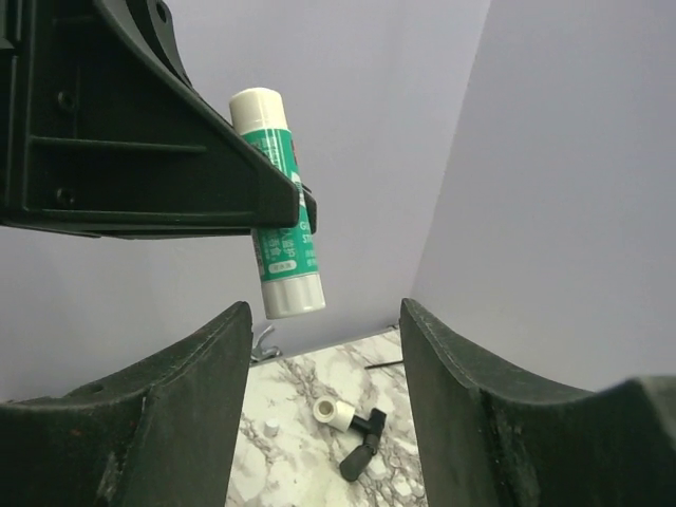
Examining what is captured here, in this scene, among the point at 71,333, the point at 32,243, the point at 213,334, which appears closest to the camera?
the point at 213,334

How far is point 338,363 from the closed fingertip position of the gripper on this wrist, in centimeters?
62.4

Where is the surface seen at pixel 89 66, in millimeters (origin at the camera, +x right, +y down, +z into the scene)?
(-79, -60, 128)

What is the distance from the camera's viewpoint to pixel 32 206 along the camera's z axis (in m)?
0.117

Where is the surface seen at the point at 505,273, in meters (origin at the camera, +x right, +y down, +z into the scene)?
(0.308, 0.031, 0.774)

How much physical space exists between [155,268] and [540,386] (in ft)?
1.897

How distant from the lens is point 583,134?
0.640 m

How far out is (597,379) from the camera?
66.7 centimetres

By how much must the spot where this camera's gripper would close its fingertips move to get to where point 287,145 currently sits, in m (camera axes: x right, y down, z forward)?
(-0.012, -0.056, -0.015)

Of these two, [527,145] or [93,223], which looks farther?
[527,145]

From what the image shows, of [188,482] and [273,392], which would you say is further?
[273,392]

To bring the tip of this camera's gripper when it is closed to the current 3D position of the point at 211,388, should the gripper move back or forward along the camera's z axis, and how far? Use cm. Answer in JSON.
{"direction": "back", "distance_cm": 4.8}

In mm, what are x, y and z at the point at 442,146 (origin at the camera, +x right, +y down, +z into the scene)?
(198, -217, 813)

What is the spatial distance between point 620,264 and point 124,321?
2.410ft

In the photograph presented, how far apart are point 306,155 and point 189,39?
0.744ft

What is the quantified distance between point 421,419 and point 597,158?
2.192 feet

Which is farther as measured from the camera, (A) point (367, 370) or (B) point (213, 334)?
(A) point (367, 370)

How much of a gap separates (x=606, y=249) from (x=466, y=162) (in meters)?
0.299

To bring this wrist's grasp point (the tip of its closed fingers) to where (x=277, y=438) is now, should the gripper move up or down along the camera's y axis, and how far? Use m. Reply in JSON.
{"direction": "down", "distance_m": 0.230}

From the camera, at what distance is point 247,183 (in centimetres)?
12.5

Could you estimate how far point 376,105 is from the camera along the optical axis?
675 mm

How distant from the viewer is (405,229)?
85.6cm

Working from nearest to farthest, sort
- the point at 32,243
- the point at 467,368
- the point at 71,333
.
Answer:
the point at 467,368
the point at 32,243
the point at 71,333

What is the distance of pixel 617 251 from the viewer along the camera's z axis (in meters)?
0.624

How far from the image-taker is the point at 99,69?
0.418 feet

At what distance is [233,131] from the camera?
0.412ft

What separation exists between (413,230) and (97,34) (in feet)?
2.568
